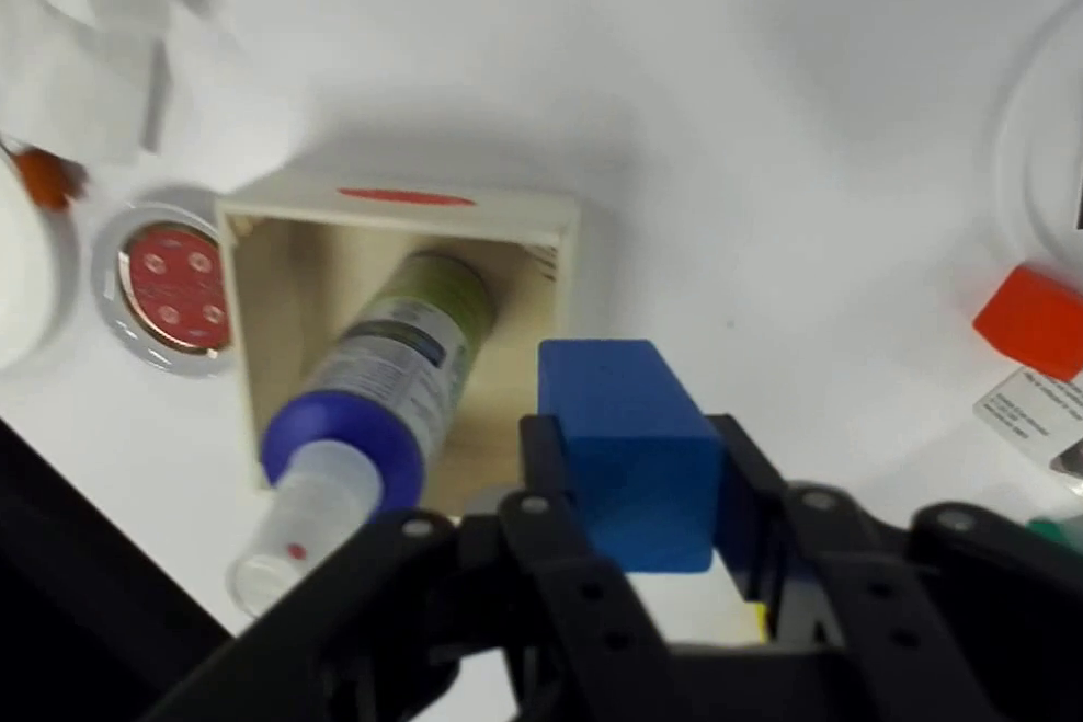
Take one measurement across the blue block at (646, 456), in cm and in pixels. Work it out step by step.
Physical size ≈ 2.9 cm
Endpoints: (566, 455), (722, 458)
Size in pixels = √((722 - 566)² + (458 - 455)²) = 156 px
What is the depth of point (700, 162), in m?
0.323
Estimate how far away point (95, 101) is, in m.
0.341
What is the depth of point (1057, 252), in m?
0.312
